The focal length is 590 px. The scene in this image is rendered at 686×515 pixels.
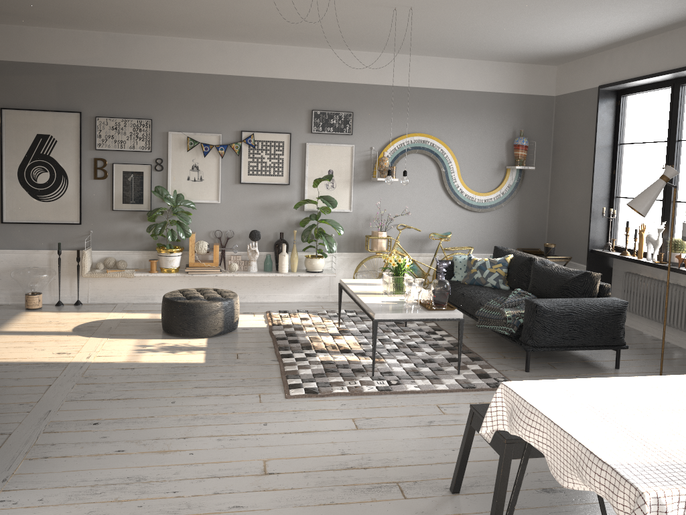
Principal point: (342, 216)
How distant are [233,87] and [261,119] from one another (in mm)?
472

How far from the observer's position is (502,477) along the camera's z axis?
99.7 inches

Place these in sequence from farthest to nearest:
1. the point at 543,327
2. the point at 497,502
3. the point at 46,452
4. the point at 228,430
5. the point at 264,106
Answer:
the point at 264,106
the point at 543,327
the point at 228,430
the point at 46,452
the point at 497,502

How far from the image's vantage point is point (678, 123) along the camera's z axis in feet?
18.8

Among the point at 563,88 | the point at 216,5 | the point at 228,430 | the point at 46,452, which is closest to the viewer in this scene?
the point at 46,452

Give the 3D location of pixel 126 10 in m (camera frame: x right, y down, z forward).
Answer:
(-2.02, -1.93, 5.53)

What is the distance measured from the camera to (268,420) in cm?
373

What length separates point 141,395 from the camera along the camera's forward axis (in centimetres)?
405

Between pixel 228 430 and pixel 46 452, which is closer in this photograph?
pixel 46 452

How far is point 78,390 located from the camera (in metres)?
4.10

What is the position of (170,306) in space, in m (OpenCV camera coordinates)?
(-1.59, 0.82, 5.45)

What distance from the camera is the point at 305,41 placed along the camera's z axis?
6.62 metres

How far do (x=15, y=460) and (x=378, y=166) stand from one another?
195 inches

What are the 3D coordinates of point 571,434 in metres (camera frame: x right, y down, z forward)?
(0.71, 0.67, 1.84)

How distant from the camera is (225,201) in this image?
6.87 meters

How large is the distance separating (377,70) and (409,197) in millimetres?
1580

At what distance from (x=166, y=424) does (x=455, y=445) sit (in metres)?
1.74

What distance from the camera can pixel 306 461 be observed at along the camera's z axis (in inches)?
127

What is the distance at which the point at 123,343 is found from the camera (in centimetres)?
521

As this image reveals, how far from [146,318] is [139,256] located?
918mm

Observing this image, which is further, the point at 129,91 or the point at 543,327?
the point at 129,91

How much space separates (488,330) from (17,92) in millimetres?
5585

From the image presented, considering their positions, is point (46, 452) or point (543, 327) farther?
point (543, 327)
